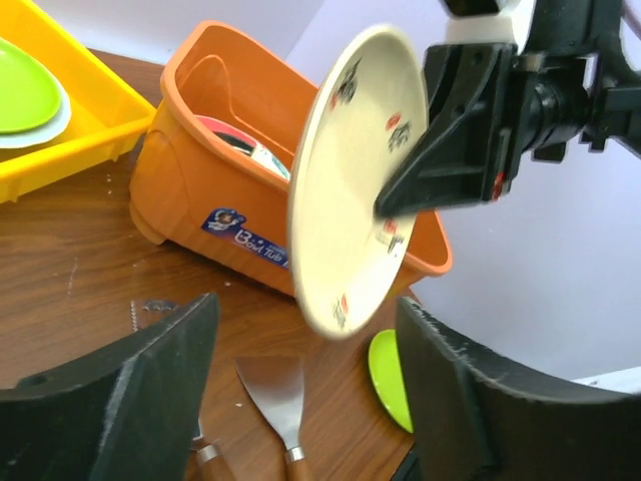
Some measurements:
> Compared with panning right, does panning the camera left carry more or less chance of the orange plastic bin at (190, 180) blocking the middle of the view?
more
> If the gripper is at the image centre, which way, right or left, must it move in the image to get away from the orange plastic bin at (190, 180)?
right
